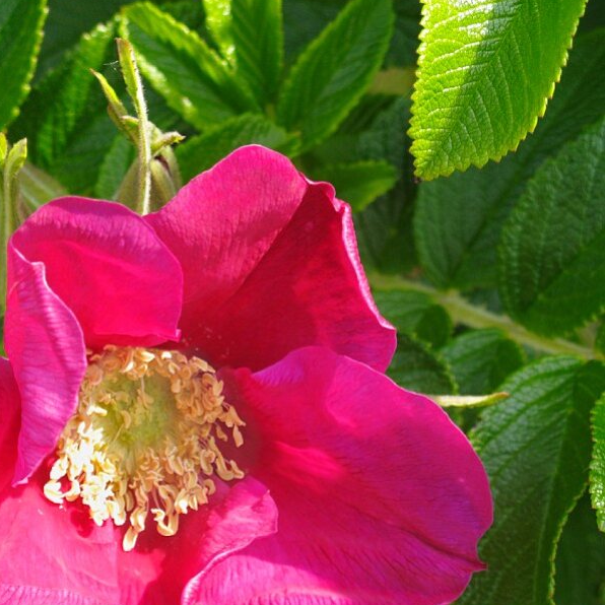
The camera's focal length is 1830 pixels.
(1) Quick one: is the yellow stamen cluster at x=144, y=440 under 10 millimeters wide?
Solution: no
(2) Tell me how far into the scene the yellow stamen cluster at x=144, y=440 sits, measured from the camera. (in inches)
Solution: 9.3
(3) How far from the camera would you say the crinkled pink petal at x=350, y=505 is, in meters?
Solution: 0.218
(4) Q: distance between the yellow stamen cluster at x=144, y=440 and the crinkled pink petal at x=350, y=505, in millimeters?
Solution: 32
